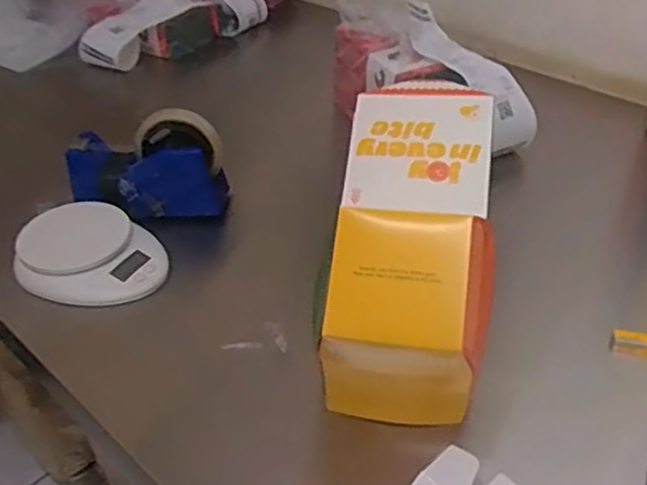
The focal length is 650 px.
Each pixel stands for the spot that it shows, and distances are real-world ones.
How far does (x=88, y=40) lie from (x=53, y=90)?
11.0cm

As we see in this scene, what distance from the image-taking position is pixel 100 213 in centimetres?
68.3

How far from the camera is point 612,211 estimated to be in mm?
857

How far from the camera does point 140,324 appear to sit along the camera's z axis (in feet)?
3.33

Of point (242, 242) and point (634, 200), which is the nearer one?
point (634, 200)

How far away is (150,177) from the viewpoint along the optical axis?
69.8cm

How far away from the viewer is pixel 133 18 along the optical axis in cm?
106.0

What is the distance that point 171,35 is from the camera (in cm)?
108.6

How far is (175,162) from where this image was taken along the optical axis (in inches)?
27.21

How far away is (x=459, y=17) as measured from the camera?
113.7 centimetres

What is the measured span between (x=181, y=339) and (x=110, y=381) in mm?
133

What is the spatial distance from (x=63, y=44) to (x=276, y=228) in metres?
0.52

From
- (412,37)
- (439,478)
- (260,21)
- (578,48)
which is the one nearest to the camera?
(439,478)

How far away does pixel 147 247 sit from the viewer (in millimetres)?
654

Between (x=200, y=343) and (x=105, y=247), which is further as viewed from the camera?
(x=200, y=343)

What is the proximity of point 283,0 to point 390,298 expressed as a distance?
3.376ft

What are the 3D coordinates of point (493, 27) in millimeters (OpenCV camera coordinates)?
(288, -364, 1102)

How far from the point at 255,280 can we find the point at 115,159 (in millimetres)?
391

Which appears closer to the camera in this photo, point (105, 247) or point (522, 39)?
point (105, 247)

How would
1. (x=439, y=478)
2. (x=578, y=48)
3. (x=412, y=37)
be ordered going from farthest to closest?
(x=578, y=48) → (x=412, y=37) → (x=439, y=478)

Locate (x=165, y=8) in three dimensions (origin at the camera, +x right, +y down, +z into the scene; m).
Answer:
(-0.261, -0.387, 1.078)

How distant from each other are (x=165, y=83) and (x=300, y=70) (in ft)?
0.77

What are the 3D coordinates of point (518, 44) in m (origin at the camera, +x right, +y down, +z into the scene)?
(0.323, -0.328, 1.078)
